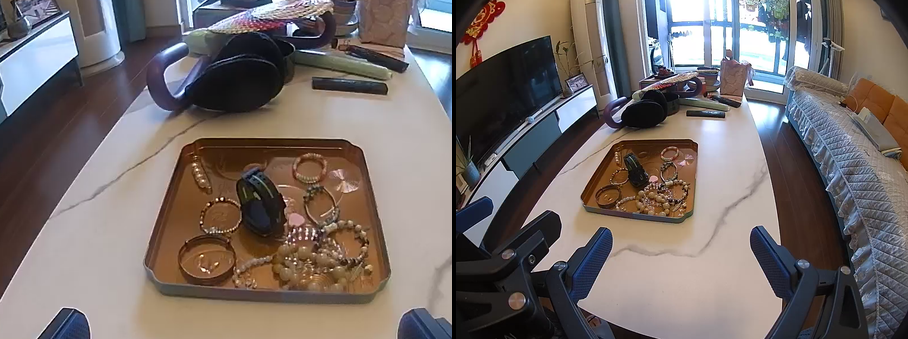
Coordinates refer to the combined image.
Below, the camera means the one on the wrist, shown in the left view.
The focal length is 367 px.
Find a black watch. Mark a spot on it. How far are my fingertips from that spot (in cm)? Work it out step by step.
Where the fingertips would meet: pixel (241, 299), depth ≈ 13.1 cm
Black watch: pixel (262, 200), depth ≈ 38.1 cm
Ahead = object depth - fingertip depth = 38.1 - 13.1 = 25.0 cm
Right of the fingertips ≈ 2.1 cm
Down from the fingertips ≈ -3.8 cm
Distance = sqrt(ahead^2 + right^2 + down^2) = sqrt(25.0^2 + 2.1^2 + (-3.8)^2) = 25.4 cm
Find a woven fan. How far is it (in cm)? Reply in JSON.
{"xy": [277, 13], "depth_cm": 64.0}
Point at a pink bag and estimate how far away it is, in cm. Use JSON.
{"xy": [383, 6], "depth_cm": 78.1}
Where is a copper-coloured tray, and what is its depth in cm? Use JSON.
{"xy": [176, 188], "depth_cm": 47.0}
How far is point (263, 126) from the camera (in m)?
0.572
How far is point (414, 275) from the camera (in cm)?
35.9
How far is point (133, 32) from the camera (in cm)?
206.3
